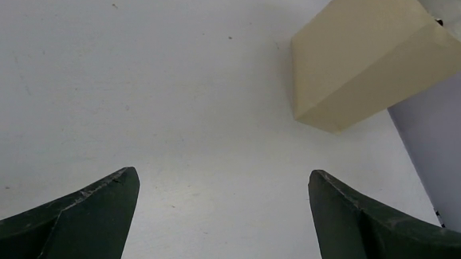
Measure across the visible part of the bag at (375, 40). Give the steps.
Actual size ≈ 19.8 cm
Edge pixels: (334, 0), (424, 88)
Size in the image = sqrt((424 - 334)^2 + (88 - 0)^2) = 126 px
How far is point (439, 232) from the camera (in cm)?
7.4
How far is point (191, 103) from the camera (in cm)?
49.1
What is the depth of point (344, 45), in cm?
50.3
